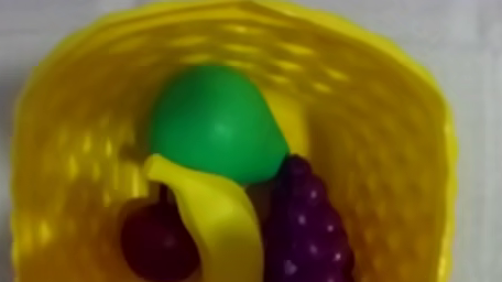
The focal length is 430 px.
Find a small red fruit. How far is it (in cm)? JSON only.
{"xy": [156, 242], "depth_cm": 23.4}
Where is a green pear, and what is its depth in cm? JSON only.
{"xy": [210, 122], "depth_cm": 21.1}
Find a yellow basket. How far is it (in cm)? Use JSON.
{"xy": [64, 161], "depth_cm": 19.7}
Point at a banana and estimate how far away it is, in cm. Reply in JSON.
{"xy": [217, 261], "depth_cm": 22.8}
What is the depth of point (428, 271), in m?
0.190
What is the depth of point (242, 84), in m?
0.220
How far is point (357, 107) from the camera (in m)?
0.213
